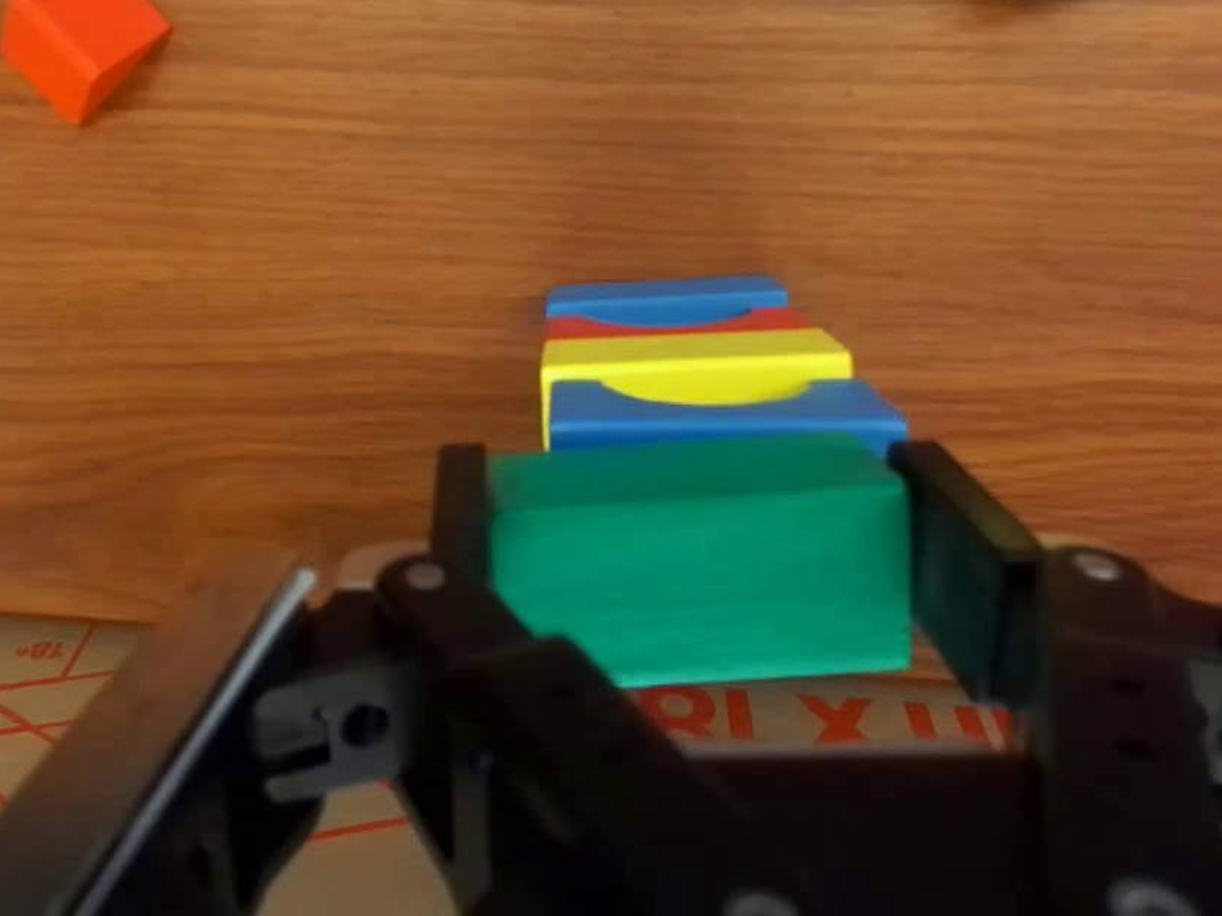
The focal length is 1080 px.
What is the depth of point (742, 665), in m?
0.161
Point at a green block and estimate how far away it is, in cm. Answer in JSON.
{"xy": [702, 556], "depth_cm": 15.9}
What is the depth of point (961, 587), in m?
0.140
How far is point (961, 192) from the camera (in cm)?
28.7
